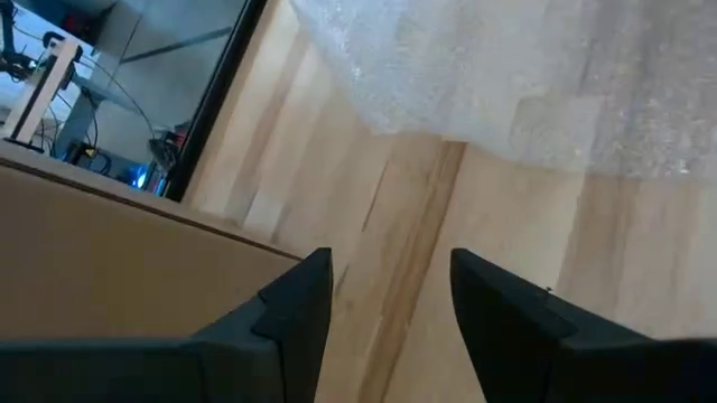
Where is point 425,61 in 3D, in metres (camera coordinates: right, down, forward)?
(0.048, -0.108, 0.271)

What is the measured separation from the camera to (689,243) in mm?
150

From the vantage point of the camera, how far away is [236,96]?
42.2 cm

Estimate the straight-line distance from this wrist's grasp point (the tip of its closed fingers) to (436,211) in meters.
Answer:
0.120

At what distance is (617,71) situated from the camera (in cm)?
18.9

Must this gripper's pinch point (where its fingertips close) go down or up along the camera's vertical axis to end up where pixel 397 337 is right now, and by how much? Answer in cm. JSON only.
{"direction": "down", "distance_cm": 5.7}

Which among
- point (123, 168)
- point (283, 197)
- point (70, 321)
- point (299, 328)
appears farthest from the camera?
point (123, 168)

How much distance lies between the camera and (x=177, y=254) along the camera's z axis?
0.178 metres

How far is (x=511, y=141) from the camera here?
0.690ft

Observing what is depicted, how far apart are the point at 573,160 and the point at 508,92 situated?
0.201 ft

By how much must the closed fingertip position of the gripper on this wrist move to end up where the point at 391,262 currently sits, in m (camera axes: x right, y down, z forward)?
(0.009, 0.017, 0.119)

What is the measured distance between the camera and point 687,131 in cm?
16.3

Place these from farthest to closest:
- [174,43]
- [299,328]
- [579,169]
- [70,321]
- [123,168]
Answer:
[174,43], [123,168], [579,169], [70,321], [299,328]

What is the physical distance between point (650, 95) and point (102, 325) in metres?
0.278

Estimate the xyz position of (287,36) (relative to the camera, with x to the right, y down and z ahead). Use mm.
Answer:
(-83, -189, 404)

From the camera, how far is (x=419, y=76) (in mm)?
269

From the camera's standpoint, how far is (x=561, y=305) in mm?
70

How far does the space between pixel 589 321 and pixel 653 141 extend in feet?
0.501

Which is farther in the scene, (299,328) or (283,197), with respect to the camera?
(283,197)

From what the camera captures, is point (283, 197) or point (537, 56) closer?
point (537, 56)

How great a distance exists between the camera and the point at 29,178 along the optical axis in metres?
0.138

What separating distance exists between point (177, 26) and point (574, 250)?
3.118 metres

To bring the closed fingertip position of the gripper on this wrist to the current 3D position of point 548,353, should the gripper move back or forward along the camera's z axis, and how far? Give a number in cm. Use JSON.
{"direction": "back", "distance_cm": 4.9}

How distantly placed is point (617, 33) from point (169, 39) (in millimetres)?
3050

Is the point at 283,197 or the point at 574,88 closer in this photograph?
the point at 574,88

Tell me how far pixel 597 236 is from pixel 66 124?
230.0 centimetres

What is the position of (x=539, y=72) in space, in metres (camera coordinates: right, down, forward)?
(0.106, -0.080, 0.215)
